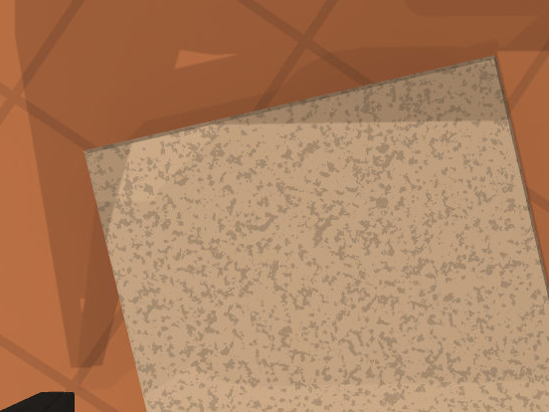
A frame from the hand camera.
- tip-to-box located at (336, 257) offset: right 0.0cm, up 3.3cm, back 0.9cm
- L/R of the spot at pixel (67, 214) w.r.t. gripper: left
- forward distance from the fingertips along the approach axis to the spot at pixel (67, 214): 1.3cm
- left-right and up-down from the tool axis to the spot at pixel (6, 190): left 7.1cm, up 4.4cm
- the spot at pixel (6, 190) range from camera: 13.6cm
